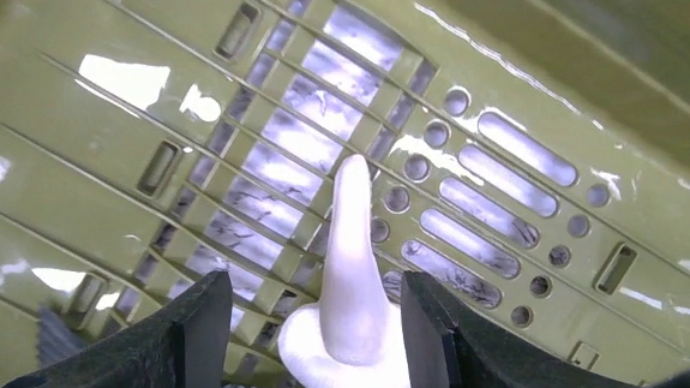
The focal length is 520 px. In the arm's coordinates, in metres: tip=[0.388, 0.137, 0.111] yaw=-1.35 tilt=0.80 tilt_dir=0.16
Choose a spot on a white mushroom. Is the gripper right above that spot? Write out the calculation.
White mushroom: at (342, 342)
Going straight down, the gripper lands at: (311, 247)
Gap right in the image ~ 0.010 m
Gap up in the image ~ -0.032 m
Image right, in the arm's axes = (cos(yaw), sin(yaw)) = (cos(-1.35), sin(-1.35)) = (0.219, -0.976)
Image up, in the arm's axes = (-sin(yaw), cos(yaw)) = (0.976, 0.219)
Move = gap right * image right + gap up * image up = 0.010 * (0.219, -0.976) + (-0.032) * (0.976, 0.219) = (-0.029, -0.017) m
Target = tip + move = (0.388, 0.137) + (-0.029, -0.017) = (0.359, 0.120) m
Distance to move = sqrt((-0.029)**2 + (-0.017)**2) = 0.034 m
Lined up (within 0.02 m)? 0.034 >= 0.02, so no
